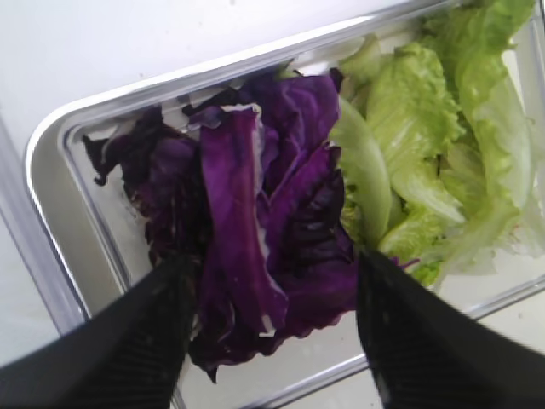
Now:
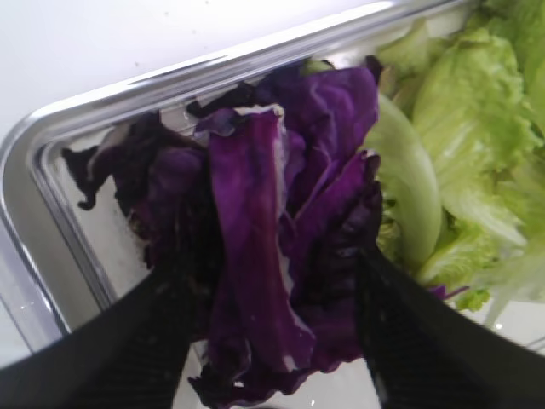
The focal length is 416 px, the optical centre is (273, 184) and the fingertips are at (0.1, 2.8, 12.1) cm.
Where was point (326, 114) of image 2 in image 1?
[295, 112]
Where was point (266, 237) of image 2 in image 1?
[246, 208]
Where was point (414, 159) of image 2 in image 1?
[367, 149]
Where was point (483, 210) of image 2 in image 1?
[427, 193]
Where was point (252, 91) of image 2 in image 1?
[235, 94]
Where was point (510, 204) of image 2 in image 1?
[451, 189]
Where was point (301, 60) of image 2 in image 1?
[276, 69]
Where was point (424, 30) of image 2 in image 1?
[376, 47]
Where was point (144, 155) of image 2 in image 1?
[146, 144]
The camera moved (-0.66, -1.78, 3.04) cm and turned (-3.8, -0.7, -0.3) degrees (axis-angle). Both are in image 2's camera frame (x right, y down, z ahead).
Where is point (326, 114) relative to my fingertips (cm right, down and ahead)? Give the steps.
Same point in image 1: (295, 112)
Lens distortion: small
Without the rotation = (295, 112) rotated by (3.8, 0.7, 0.3) degrees = (301, 83)
Shift in y = 83 - 114 = -31 px
Pixels from centre = 83 - 184 = -101 px
Depth = (focal length * move down - pixels from centre * move ahead) / shift = (416 * (-1.78) - (-101) * 3.04) / (-31) = (-740.48 - (-307.04)) / (-31) = -433.44 / (-31) = 14.0 cm
Right of the camera = (x - centre x) * depth / focal length = (326 - 273) * 14.0 / 416 = 1.8 cm
Down from the camera = (y - centre y) * depth / focal length = (114 - 184) * 14.0 / 416 = -2.4 cm
Offset = (right, down, depth) - fingertips = (1.8, -2.4, 14.0) - (0.1, 2.8, 12.1) = (1.7, -5.2, 1.9) cm
Would closing now pinch that exact spot? no
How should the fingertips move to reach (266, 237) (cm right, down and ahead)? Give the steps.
Same point in image 1: (246, 208)
Lens distortion: small
Without the rotation = (246, 208) rotated by (3.8, 0.7, 0.3) degrees = (251, 180)
Shift in y = 180 - 237 = -57 px
Pixels from centre = 180 - 184 = -4 px
Depth = (focal length * move down - pixels from centre * move ahead) / shift = (416 * (-1.78) - (-4) * 3.04) / (-57) = (-740.48 - (-12.16)) / (-57) = -728.32 / (-57) = 12.8 cm
Right of the camera = (x - centre x) * depth / focal length = (266 - 273) * 12.8 / 416 = -0.2 cm
Down from the camera = (y - centre y) * depth / focal length = (237 - 184) * 12.8 / 416 = 1.6 cm
Offset = (right, down, depth) - fingertips = (-0.2, 1.6, 12.8) - (0.1, 2.8, 12.1) = (-0.3, -1.2, 0.7) cm
Would closing now pinch that exact spot? maybe
